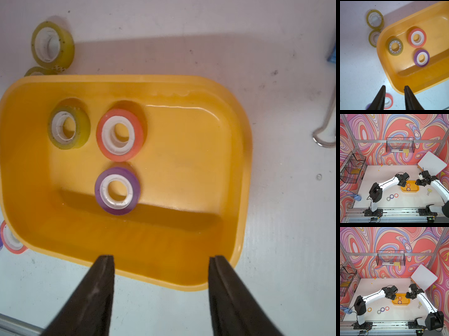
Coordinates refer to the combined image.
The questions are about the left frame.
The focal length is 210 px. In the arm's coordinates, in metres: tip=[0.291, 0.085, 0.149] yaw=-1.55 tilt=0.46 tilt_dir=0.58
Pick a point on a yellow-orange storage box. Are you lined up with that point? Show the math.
Yellow-orange storage box: pixel (22, 189)
Where the gripper would land: (200, 188)
Offset right in the picture ≈ -0.200 m
Offset up in the picture ≈ -0.006 m
Picture right, in the arm's axes = (cos(yaw), sin(yaw)) = (cos(-1.55), sin(-1.55)) = (0.021, -1.000)
Picture up, in the arm's axes = (-sin(yaw), cos(yaw)) = (1.000, 0.021)
Move = offset right × picture right + offset up × picture up = -0.200 × (0.021, -1.000) + (-0.006) × (1.000, 0.021) = (-0.010, 0.200) m
Goal = tip + move = (0.291, 0.085) + (-0.010, 0.200) = (0.281, 0.285) m
Distance to move = √((-0.010)² + 0.200²) = 0.200 m
Lined up (within 0.02 m)? 0.200 ≥ 0.02, so no
